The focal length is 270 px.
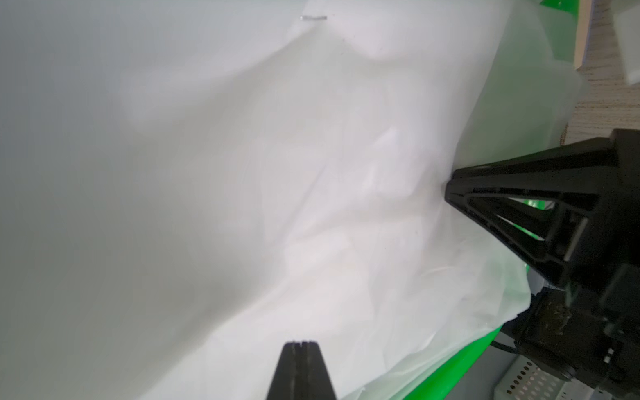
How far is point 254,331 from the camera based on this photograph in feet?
0.413

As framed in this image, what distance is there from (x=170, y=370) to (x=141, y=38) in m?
0.118

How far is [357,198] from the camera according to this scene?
13.0cm

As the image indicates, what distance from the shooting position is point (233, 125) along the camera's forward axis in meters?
0.093

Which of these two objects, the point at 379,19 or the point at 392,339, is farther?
the point at 392,339

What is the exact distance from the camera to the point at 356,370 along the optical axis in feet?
0.517

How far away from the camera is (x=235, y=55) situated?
87 millimetres

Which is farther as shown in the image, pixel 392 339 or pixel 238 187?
pixel 392 339

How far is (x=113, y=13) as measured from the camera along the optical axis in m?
0.074

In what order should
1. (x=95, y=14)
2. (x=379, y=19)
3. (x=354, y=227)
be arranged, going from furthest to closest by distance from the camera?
(x=354, y=227) > (x=379, y=19) > (x=95, y=14)

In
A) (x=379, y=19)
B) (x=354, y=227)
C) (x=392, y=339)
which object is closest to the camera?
(x=379, y=19)

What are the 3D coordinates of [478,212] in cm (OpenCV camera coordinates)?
(9.6, 0.7, 17.2)

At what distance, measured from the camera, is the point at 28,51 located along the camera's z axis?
0.226 feet

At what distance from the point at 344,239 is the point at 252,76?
0.079 metres

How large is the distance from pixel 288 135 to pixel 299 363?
0.073 m

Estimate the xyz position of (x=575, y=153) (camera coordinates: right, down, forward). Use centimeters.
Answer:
(14.1, -2.4, 15.9)

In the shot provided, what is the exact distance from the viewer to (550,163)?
15.9 centimetres

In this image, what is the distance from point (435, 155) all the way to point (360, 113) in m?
0.065

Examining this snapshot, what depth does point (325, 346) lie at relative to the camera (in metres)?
0.143

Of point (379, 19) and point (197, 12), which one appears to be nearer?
point (197, 12)

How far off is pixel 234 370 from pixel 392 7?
0.162 meters

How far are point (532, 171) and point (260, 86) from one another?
15.7cm

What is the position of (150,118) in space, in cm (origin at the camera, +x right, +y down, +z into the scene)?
(-5.3, -2.4, 8.4)
